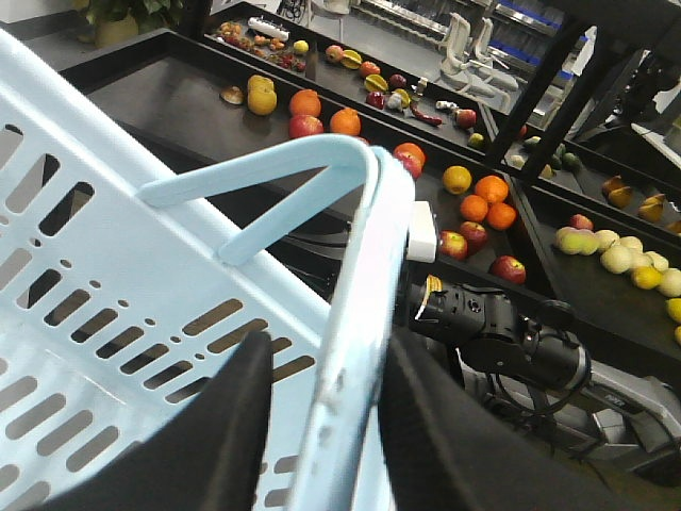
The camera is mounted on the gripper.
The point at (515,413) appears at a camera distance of 56 cm.
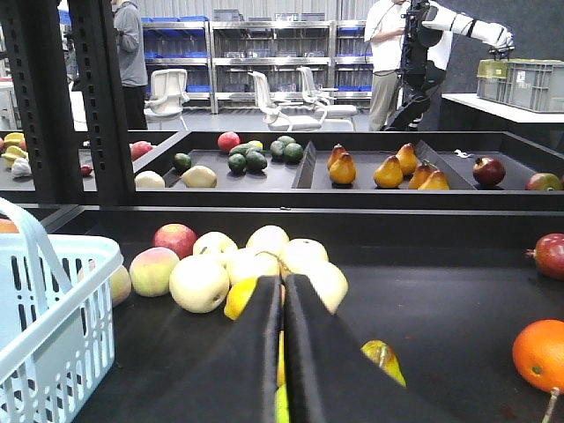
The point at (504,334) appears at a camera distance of 59 cm.
